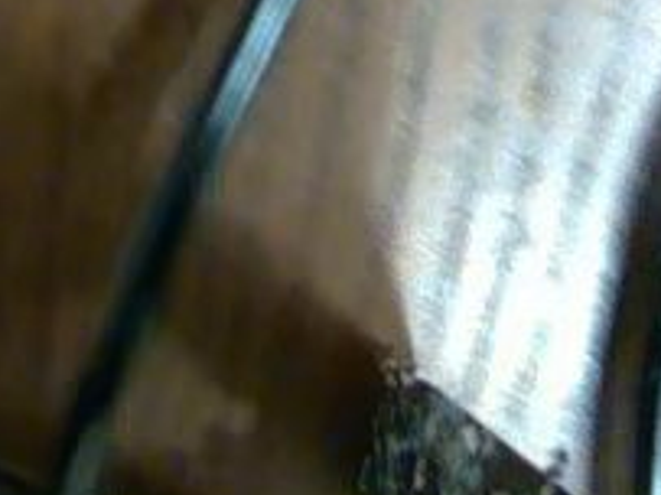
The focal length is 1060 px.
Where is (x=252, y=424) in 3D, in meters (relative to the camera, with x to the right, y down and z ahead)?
(-0.008, 0.017, 0.102)

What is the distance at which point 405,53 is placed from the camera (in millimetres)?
90

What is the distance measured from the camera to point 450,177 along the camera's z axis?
0.311ft

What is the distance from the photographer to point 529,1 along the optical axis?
9.0cm

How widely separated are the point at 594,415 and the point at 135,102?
0.050 m

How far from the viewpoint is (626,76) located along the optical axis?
3.67 inches

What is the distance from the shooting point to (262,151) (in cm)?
9.2

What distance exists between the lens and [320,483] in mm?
105

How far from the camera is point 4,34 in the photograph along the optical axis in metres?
0.085

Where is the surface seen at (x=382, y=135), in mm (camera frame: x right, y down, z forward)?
(4, -10, 93)

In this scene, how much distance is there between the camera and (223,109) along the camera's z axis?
90 millimetres

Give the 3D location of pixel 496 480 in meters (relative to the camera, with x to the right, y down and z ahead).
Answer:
(0.012, 0.018, 0.091)

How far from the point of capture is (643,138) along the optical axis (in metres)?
0.095

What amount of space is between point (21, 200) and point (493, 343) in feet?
0.144

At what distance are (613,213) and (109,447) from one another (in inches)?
1.96
